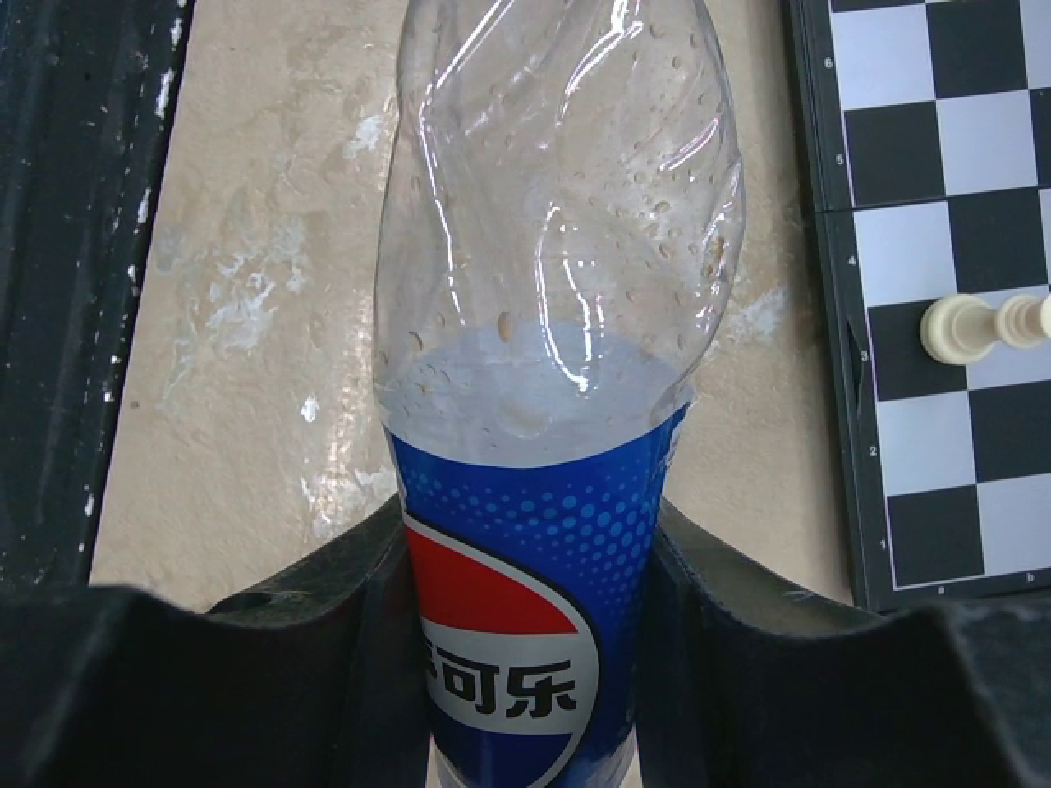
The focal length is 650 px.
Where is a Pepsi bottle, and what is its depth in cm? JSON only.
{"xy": [564, 212], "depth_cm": 8.2}
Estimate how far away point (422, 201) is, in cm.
8.3
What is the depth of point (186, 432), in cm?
24.6
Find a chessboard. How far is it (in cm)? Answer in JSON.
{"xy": [925, 97], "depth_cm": 23.4}
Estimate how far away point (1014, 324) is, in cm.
19.8
